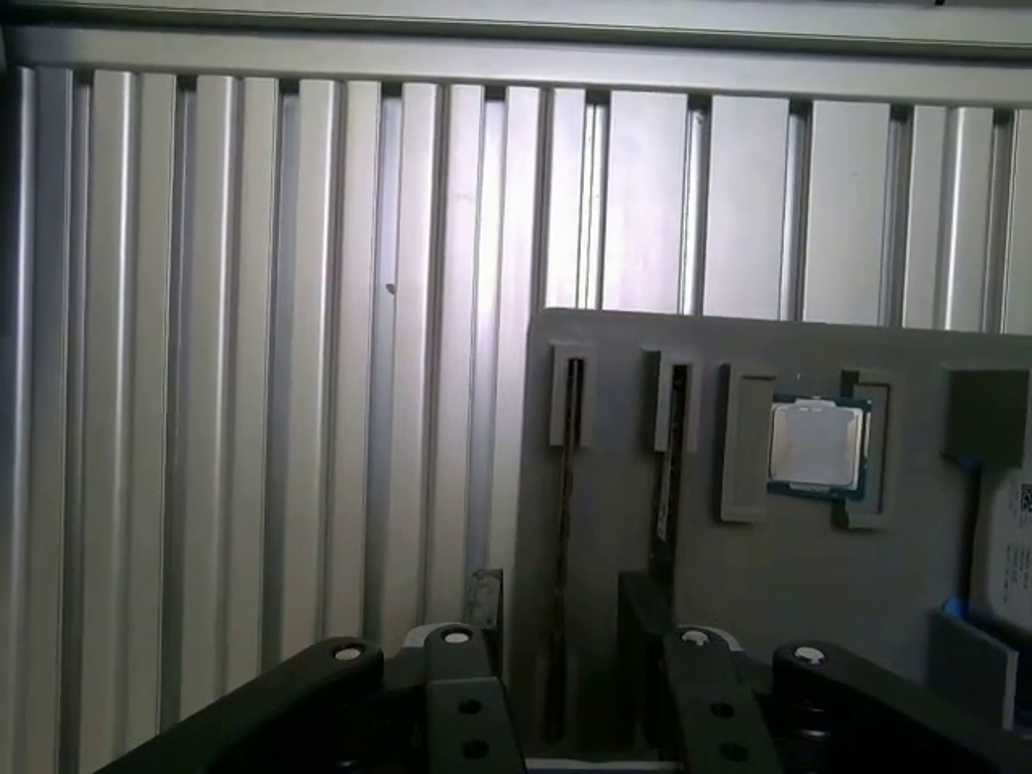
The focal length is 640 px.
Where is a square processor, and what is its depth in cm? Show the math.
Pixel: (818, 434)
Edges: (816, 497), (821, 397)
Span in the image = sqrt((821 - 816)^2 + (497 - 397)^2) = 100 px
Actual span: about 3.7 cm
Depth = focal length * actual span / span in the image = 640 * 3.7 / 100 = 23.7 cm
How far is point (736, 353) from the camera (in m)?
0.24
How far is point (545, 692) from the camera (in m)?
0.23
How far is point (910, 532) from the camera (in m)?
0.24
